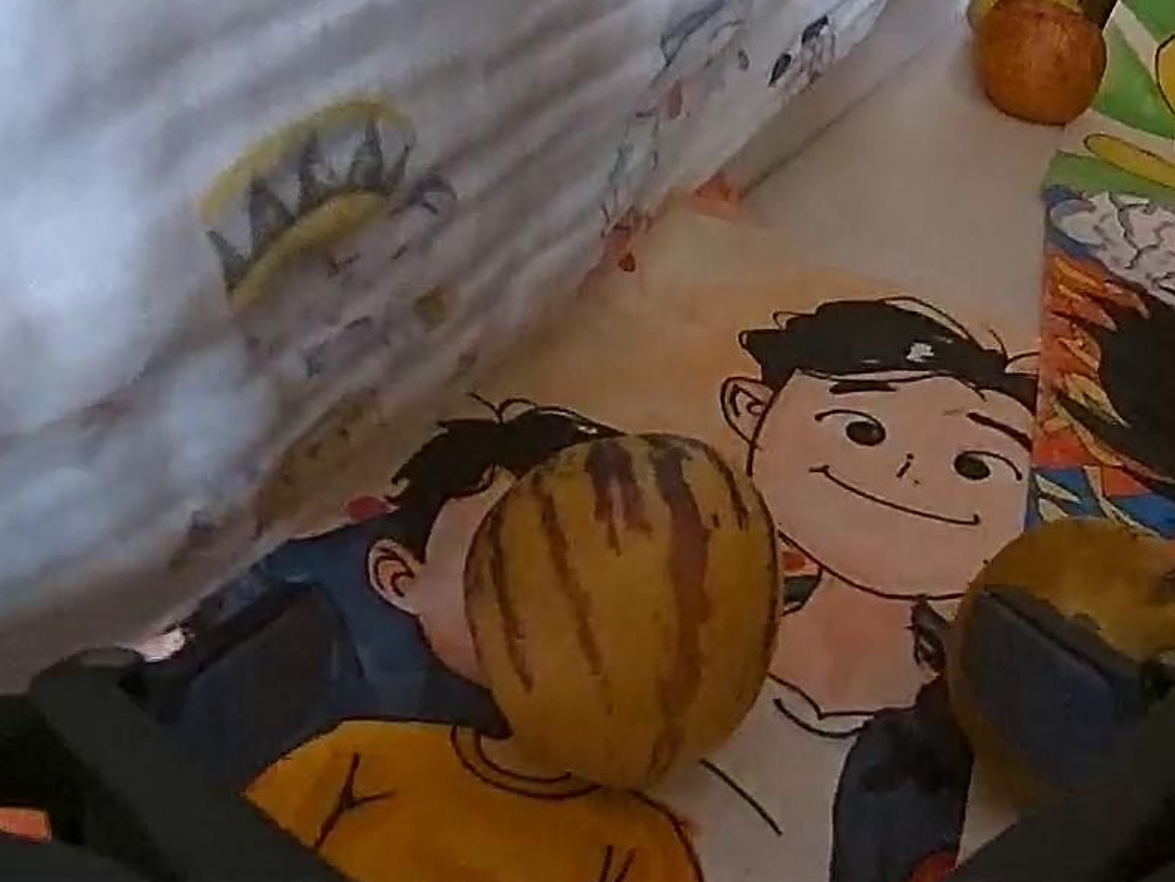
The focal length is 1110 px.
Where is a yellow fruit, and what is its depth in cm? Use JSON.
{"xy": [623, 583], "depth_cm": 14.9}
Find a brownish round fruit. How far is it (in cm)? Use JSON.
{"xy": [1037, 51], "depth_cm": 47.5}
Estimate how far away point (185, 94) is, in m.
0.101
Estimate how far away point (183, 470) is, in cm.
11.9
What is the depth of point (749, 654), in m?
0.155
